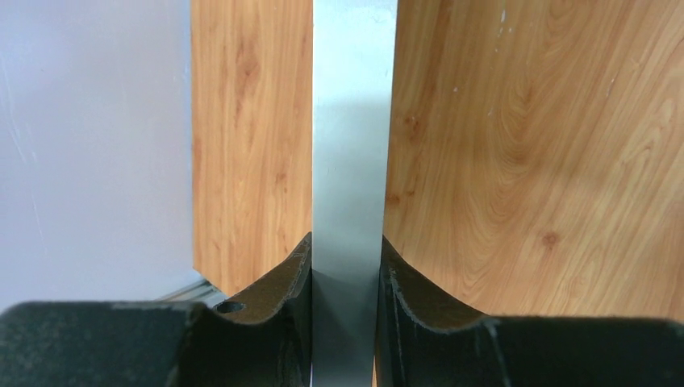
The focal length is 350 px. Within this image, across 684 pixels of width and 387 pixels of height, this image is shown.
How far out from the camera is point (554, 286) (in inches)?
12.38

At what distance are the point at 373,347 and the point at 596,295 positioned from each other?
0.281 meters

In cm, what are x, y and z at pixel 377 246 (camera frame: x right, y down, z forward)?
(0.8, 1.4, 9.9)

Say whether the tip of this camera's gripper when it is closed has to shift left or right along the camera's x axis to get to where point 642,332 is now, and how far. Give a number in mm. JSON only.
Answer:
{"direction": "right", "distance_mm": 29}

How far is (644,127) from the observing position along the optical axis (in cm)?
25.3

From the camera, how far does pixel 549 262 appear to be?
0.313 metres

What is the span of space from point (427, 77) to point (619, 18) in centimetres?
15.2

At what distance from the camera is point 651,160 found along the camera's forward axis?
0.836ft

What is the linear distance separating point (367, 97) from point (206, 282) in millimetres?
778

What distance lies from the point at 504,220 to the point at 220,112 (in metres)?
0.457

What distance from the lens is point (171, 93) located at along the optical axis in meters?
0.589

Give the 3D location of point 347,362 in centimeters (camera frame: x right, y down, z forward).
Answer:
(0.0, 5.2, 10.9)

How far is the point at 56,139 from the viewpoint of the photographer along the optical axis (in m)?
0.484

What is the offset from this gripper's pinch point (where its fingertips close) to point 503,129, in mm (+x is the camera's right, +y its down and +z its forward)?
(141, -78, 163)

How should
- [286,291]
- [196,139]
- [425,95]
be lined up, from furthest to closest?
[196,139], [425,95], [286,291]

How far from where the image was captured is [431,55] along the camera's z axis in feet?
1.107

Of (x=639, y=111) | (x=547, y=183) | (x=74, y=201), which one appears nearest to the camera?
(x=639, y=111)

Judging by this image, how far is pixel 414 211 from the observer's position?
1.269 ft

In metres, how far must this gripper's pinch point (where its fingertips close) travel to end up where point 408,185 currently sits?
0.247

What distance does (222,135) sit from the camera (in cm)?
57.6

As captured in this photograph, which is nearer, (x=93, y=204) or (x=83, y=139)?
(x=83, y=139)

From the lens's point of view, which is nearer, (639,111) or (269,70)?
(639,111)

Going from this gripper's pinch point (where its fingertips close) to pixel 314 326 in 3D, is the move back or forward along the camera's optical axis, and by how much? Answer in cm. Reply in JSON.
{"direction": "back", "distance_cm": 4.4}

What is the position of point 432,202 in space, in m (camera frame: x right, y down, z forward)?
(0.090, 0.006, 0.371)

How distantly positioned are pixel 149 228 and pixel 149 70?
10.92 inches

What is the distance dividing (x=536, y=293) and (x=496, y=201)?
94 mm

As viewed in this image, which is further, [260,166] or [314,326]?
[260,166]
